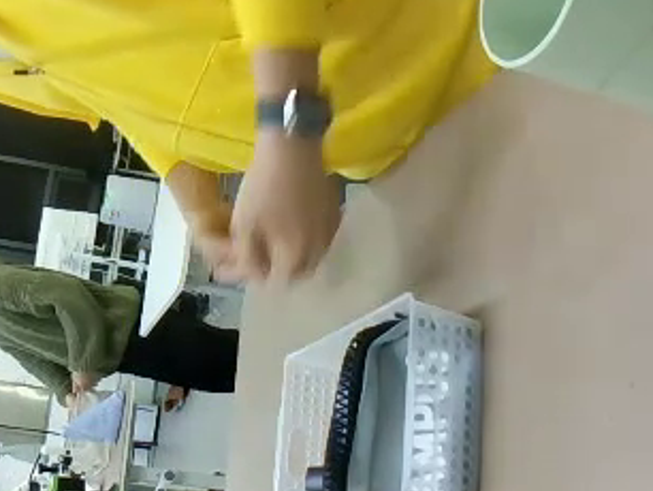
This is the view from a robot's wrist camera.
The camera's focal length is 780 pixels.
Prompt: Taking depth into account, what's the distance between point <361, 82> and point <363, 112>? Say it as you would aloud.
Response: three centimetres

Prompt: depth of point <363, 92>
Say it as you would aloud.
Response: sixty-nine centimetres

Prompt: Find the distance between point <361, 82> and the camera. Say it as you would aloud.
Response: sixty-eight centimetres

Prompt: Give the 3D distance separating point <434, 30> and point <363, 92>. Say it as you would aloud.
Response: nine centimetres

Prompt: How far away from the viewer does point <363, 112> sit? Say it as you would aloud.
Response: sixty-nine centimetres

Prompt: Taking 34 centimetres as the threshold, is point <434, 30> beyond it from the camera? Answer yes or no.
Response: yes

